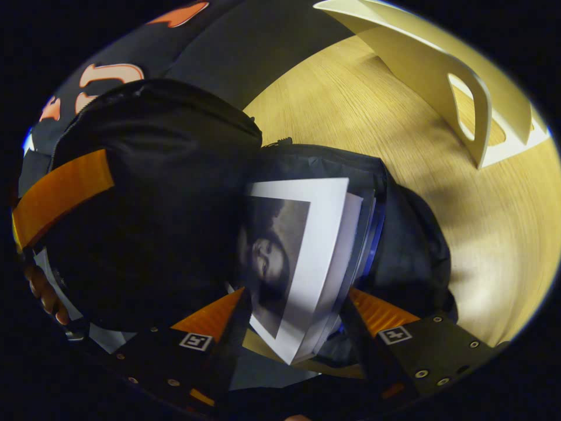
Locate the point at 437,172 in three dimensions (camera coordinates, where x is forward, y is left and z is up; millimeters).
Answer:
(134, -155, 44)

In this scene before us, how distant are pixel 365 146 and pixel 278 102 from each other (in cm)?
31.9

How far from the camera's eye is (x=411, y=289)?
0.374 feet

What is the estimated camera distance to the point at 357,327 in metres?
0.074

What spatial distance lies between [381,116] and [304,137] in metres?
0.142

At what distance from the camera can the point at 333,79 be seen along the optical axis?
0.273 meters

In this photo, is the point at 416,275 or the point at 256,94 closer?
the point at 416,275

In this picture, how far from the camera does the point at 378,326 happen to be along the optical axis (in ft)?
0.204

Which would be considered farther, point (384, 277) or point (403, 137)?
point (403, 137)

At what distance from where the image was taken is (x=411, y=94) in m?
0.155

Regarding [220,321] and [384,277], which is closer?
[220,321]

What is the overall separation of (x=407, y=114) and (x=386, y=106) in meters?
0.038

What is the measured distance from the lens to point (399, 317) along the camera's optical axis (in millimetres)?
65

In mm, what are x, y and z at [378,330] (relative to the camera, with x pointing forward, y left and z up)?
(59, -43, -60)

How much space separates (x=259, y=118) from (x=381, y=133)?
0.372 meters

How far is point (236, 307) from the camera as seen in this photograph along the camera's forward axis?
10.3cm

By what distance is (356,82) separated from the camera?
230mm
